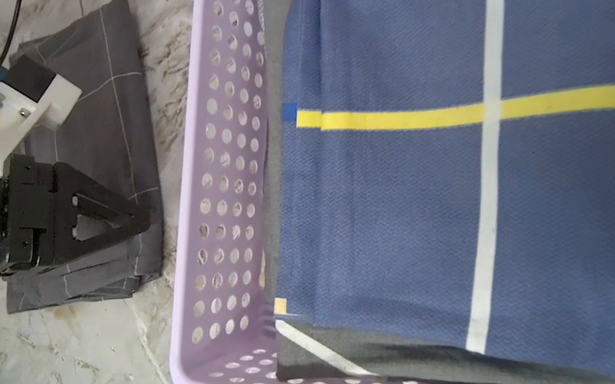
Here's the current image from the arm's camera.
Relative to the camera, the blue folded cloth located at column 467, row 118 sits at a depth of 20.7 centimetres.
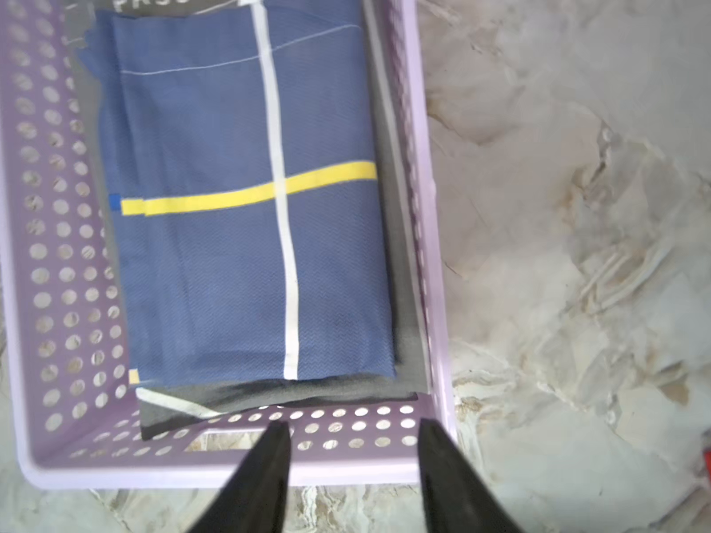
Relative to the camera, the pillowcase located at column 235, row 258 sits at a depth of 18.3 centimetres.
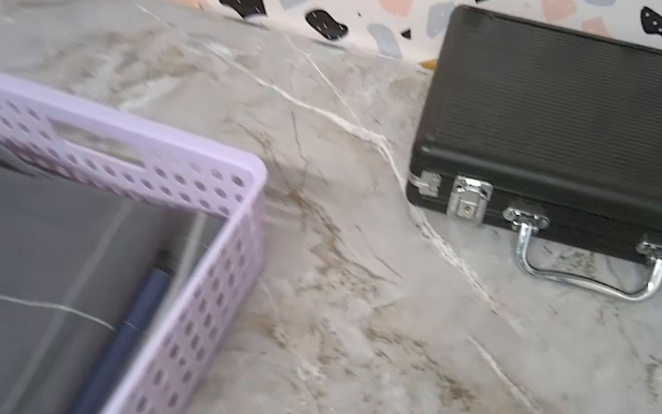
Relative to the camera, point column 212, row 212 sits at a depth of 35.2 centimetres.
